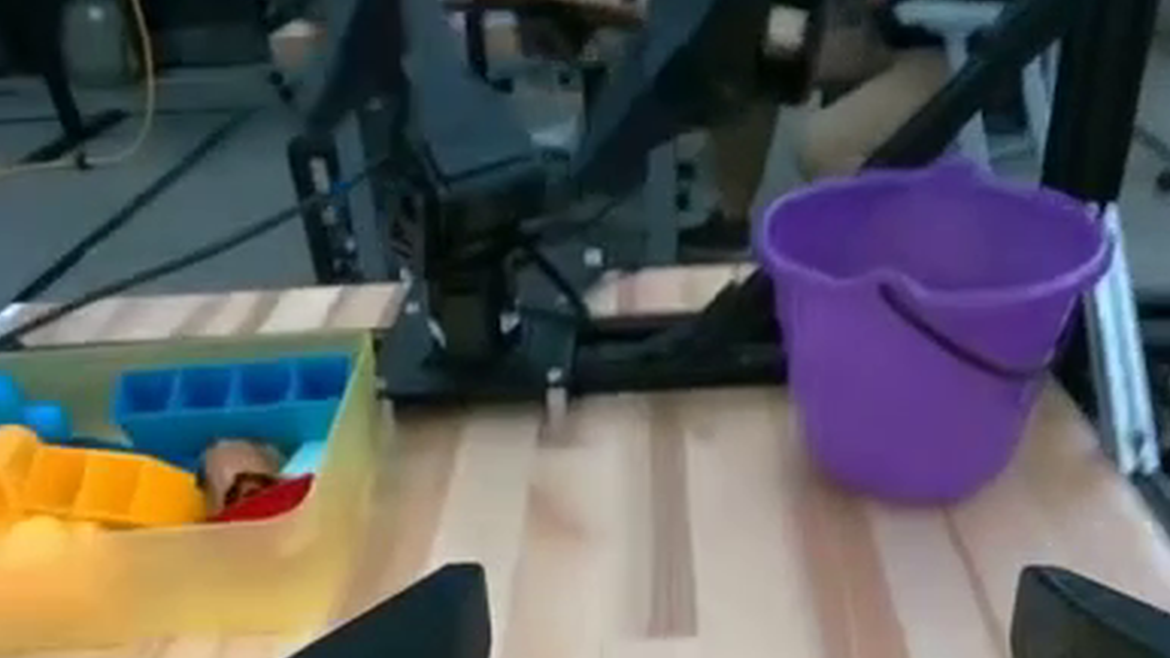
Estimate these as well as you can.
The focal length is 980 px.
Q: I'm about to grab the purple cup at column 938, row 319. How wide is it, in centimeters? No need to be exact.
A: Just about 13cm.
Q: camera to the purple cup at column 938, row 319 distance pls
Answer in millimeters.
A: 412mm or so.
